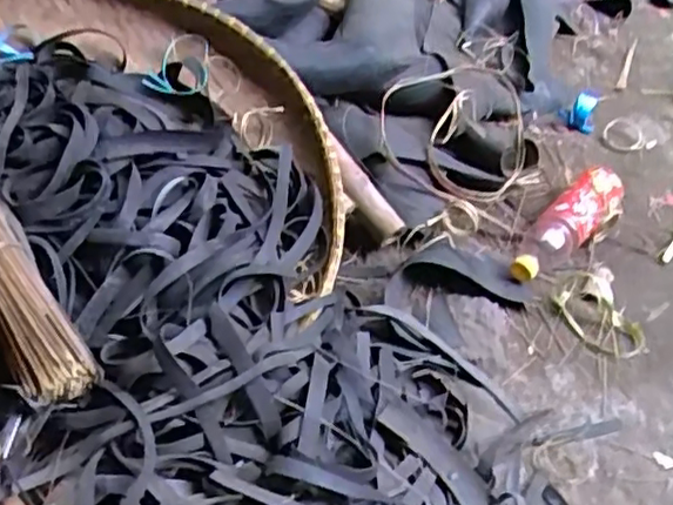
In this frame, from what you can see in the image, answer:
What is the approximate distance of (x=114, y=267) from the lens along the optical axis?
0.685m

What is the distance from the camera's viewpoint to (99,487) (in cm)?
57.1

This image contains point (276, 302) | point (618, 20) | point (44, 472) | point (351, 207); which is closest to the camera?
point (44, 472)

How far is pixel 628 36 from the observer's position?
1.181 m

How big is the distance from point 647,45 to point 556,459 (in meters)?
0.730

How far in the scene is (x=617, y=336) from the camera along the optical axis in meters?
0.836

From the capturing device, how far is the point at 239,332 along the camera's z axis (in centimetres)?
66.3

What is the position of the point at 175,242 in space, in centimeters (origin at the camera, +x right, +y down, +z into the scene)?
(-14.6, -0.9, 68.3)

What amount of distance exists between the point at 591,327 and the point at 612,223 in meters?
0.156

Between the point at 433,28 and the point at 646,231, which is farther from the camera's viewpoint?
the point at 433,28

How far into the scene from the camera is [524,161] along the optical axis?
3.161 ft

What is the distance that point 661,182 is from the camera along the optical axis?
3.264ft

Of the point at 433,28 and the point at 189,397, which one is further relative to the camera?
the point at 433,28

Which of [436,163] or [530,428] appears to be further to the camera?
[436,163]

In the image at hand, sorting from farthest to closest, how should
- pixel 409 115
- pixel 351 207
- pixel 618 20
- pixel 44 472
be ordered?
1. pixel 618 20
2. pixel 409 115
3. pixel 351 207
4. pixel 44 472

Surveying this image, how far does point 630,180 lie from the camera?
3.251 feet

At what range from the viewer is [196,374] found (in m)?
0.637

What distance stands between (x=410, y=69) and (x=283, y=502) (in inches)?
22.62

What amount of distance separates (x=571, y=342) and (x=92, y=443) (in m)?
0.503

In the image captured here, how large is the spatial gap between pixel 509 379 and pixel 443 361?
2.75 inches

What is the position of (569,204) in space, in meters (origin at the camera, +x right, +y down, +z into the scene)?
(0.269, -0.055, 0.896)

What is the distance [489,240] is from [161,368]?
1.482 ft

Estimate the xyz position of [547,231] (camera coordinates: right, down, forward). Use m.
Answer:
(0.243, -0.024, 0.888)
